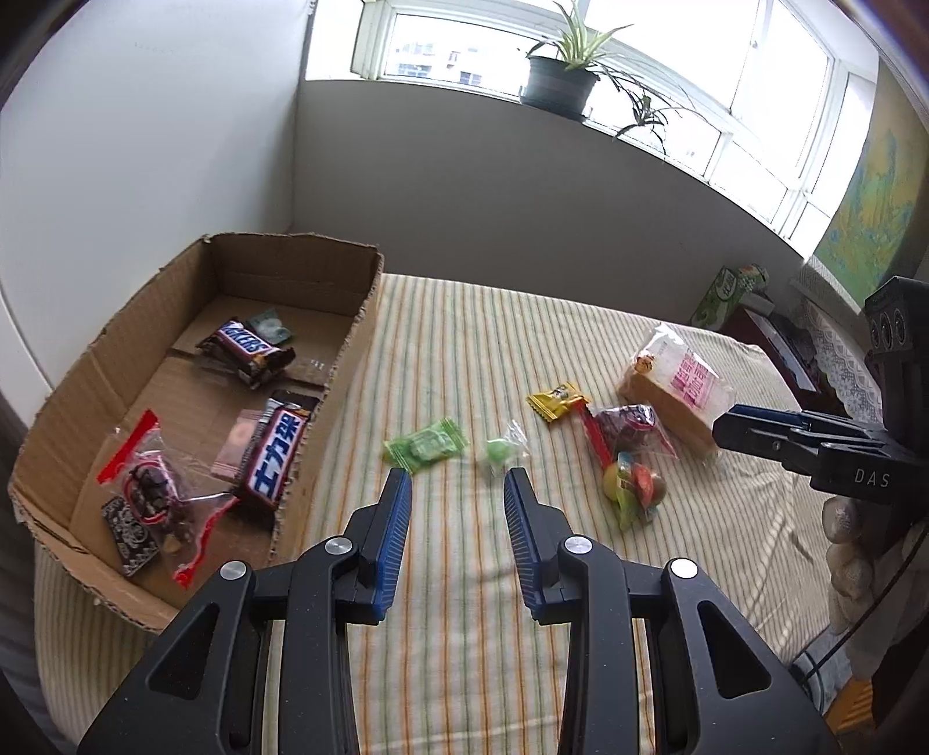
In the robot's view, is the green candy packet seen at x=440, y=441 narrower than 1 centimeter? Return a boolean.
Answer:
false
To bring the cardboard box seen at x=320, y=281 over to the green candy packet, does the robot need to move it down or up in the image?
Answer:
down
camera fixed. does the cardboard box seen at x=320, y=281 move left or right to get centred horizontally?
Answer:
right
